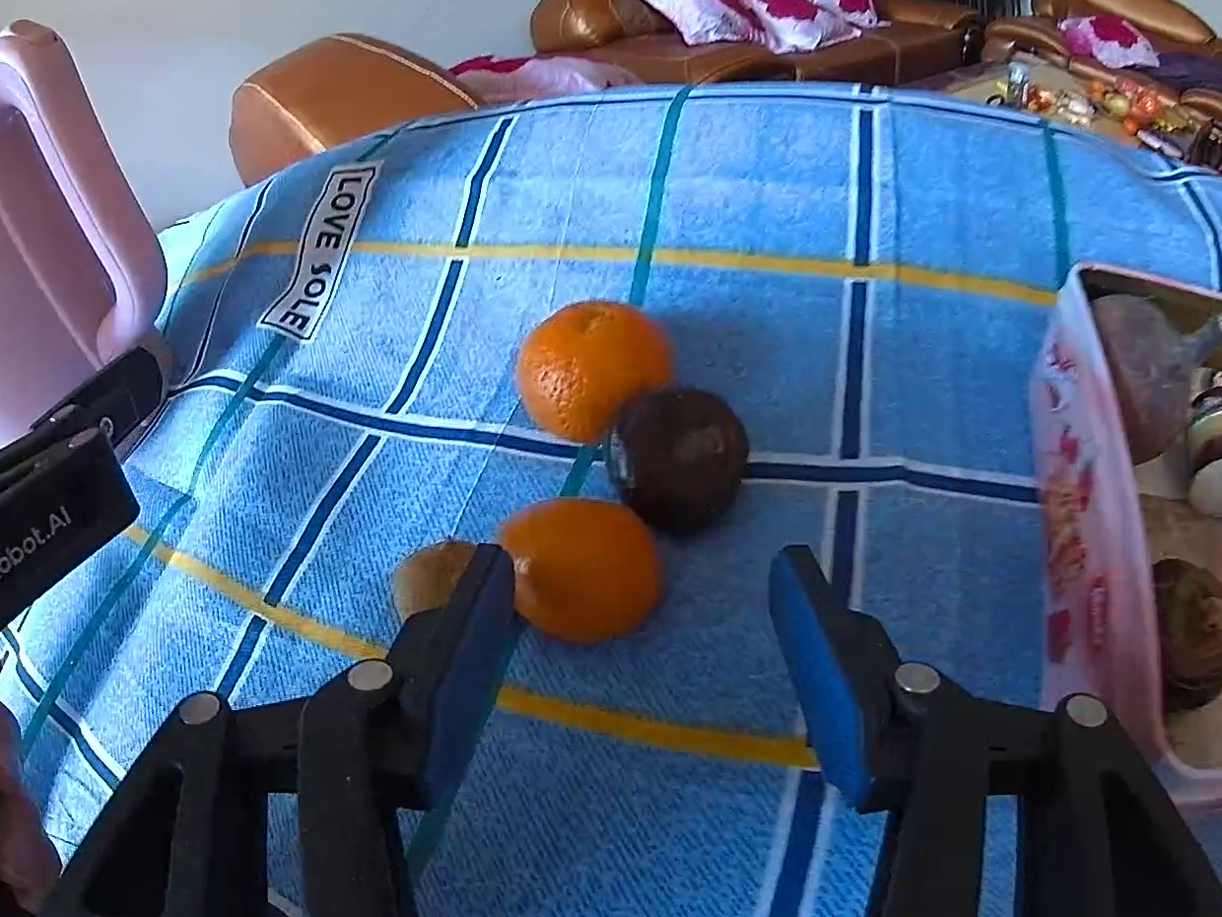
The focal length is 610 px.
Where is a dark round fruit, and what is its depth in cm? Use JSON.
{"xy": [677, 459], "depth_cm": 15.0}
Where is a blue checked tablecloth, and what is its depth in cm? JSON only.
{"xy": [828, 196], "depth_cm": 20.5}
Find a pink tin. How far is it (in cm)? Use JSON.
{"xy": [1084, 561], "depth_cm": 10.6}
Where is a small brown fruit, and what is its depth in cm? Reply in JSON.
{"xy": [433, 578], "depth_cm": 13.3}
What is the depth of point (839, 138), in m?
0.21
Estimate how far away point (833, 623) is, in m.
0.09
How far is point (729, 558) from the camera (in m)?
0.15
